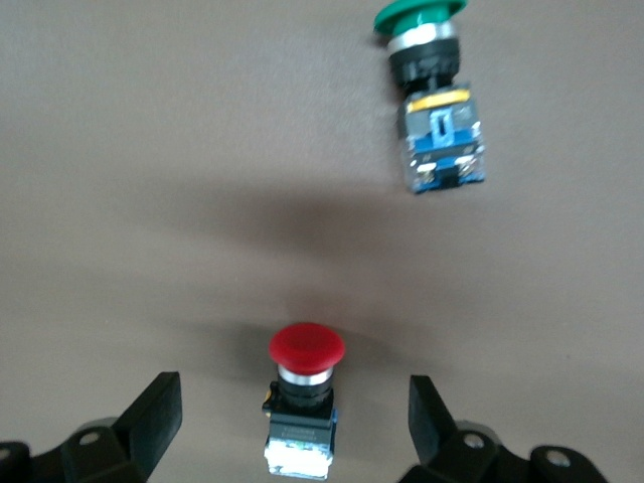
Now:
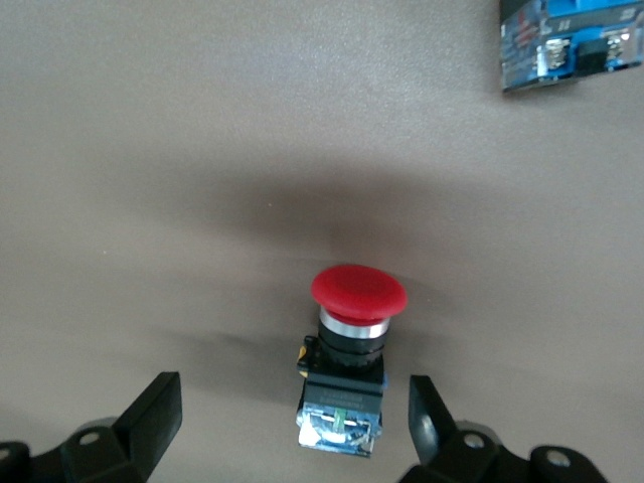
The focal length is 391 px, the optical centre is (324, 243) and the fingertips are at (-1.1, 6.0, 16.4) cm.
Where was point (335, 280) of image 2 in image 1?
[288, 340]
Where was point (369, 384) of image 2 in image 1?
[319, 420]
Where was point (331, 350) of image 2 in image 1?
[287, 395]
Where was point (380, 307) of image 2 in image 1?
[324, 359]
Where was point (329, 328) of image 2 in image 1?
[285, 379]
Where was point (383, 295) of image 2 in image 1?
[326, 349]
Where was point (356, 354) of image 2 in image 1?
[307, 397]
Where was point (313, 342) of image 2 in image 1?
[276, 387]
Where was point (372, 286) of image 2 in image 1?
[317, 343]
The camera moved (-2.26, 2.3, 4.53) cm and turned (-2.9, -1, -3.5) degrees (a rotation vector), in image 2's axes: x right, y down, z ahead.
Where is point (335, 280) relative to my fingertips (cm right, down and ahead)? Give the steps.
In image 1: (288, 340)
Lens distortion: small
Corrected for the turn = (288, 340) rotated by (2.9, 1, 3.5) degrees = (290, 317)
Shift in x = 290 − 335 = -45 px
Pixels from centre = 290 − 324 = -34 px
Depth = (focal length × move right − pixels from centre × move ahead) ÷ shift = (391 × (-2.26) − (-34) × 4.53) ÷ (-45) = (-883.66 − (-154.02)) ÷ (-45) = -729.64 ÷ (-45) = 16.2 cm
Right of the camera = (x − centre x) × depth ÷ focal length = (335 − 324) × 16.2 ÷ 391 = 0.5 cm
Down from the camera = (y − centre y) × depth ÷ focal length = (280 − 243) × 16.2 ÷ 391 = 1.5 cm
Offset = (right, down, depth) − fingertips = (0.5, 1.5, 16.2) − (-1.1, 6.0, 16.4) = (1.6, -4.5, -0.2) cm
Between the fingers? no
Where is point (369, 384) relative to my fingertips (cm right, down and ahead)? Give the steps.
In image 1: (319, 420)
Lens distortion: small
Corrected for the turn = (319, 420) rotated by (2.9, 1, 3.5) degrees = (316, 396)
Shift in x = 316 − 369 = -53 px
Pixels from centre = 316 − 324 = -8 px
Depth = (focal length × move right − pixels from centre × move ahead) ÷ shift = (391 × (-2.26) − (-8) × 4.53) ÷ (-53) = (-883.66 − (-36.24)) ÷ (-53) = -847.42 ÷ (-53) = 16.0 cm
Right of the camera = (x − centre x) × depth ÷ focal length = (369 − 324) × 16.0 ÷ 391 = 1.8 cm
Down from the camera = (y − centre y) × depth ÷ focal length = (384 − 243) × 16.0 ÷ 391 = 5.8 cm
Offset = (right, down, depth) − fingertips = (1.8, 5.8, 16.0) − (-1.1, 6.0, 16.4) = (2.9, -0.2, -0.4) cm
Between the fingers? maybe
